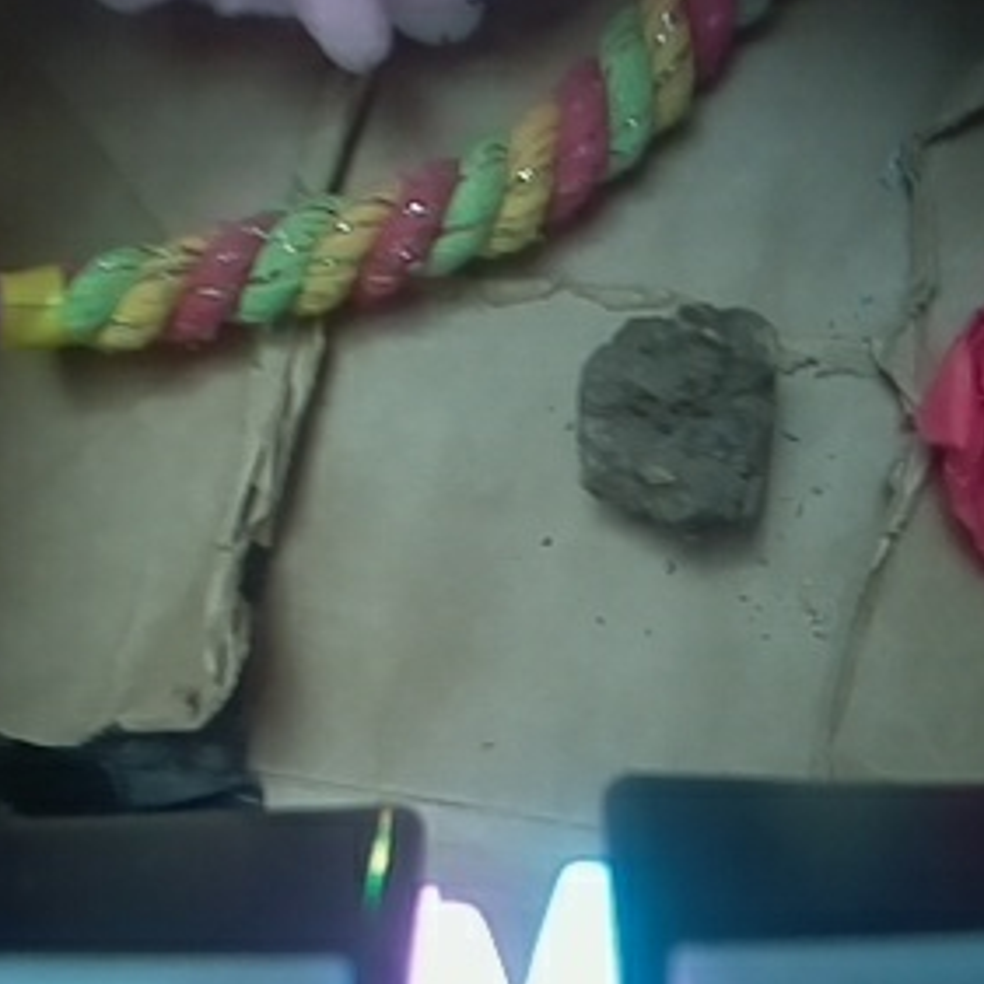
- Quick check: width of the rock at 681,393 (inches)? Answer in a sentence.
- The rock at 681,393 has a width of 1.3 in.
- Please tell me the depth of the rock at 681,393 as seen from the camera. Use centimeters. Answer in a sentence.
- The z-distance from the camera to the rock at 681,393 is 19.1 cm.
